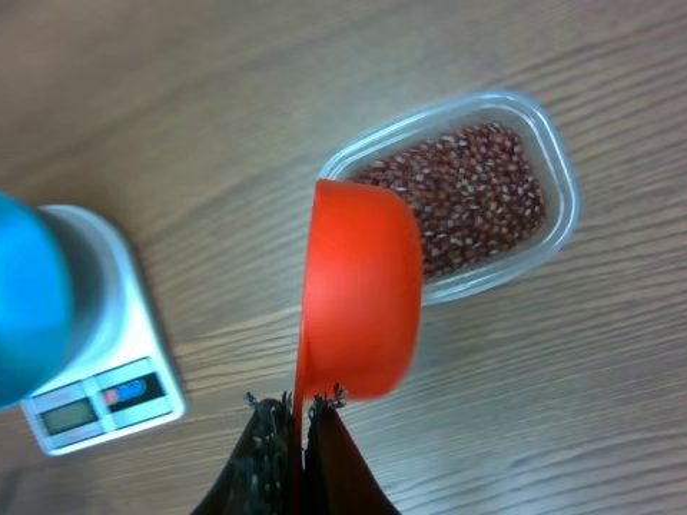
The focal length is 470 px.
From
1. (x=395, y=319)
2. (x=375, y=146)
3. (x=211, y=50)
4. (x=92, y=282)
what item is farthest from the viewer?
(x=211, y=50)

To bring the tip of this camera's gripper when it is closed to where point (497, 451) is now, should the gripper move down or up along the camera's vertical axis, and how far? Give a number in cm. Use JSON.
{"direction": "down", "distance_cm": 11.7}

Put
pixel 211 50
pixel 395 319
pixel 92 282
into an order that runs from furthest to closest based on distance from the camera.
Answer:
1. pixel 211 50
2. pixel 92 282
3. pixel 395 319

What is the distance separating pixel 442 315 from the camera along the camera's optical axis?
374 mm

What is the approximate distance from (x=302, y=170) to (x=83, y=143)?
21.5cm

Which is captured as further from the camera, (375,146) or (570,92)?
(570,92)

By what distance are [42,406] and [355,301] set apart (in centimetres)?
43.7

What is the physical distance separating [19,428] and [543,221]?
514mm

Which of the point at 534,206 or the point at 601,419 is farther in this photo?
the point at 601,419

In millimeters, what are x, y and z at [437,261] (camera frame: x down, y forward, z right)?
(2, 325, 64)

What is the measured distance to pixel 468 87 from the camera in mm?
364

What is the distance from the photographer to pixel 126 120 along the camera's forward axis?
0.41 m

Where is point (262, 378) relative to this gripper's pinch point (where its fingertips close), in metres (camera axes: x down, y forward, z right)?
(0.070, 0.305, -0.063)

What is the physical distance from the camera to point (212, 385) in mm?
407

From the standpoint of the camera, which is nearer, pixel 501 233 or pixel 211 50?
pixel 501 233

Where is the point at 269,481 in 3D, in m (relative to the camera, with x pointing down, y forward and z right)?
(0.030, 0.061, -0.010)

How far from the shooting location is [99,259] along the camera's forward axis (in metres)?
0.37

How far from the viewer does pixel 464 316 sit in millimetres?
371

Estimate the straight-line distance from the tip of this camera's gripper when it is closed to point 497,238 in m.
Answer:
0.26

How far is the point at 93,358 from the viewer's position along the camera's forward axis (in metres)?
0.40

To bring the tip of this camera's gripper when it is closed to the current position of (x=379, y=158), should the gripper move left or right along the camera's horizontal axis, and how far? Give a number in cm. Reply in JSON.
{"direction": "right", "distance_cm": 3.3}

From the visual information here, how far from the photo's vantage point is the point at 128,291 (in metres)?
0.39

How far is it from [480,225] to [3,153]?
44.9 cm

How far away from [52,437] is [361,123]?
40.3 centimetres

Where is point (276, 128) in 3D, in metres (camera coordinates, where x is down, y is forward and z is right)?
(-0.109, 0.388, -0.057)

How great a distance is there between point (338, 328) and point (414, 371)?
29.0 cm

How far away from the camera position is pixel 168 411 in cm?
39.8
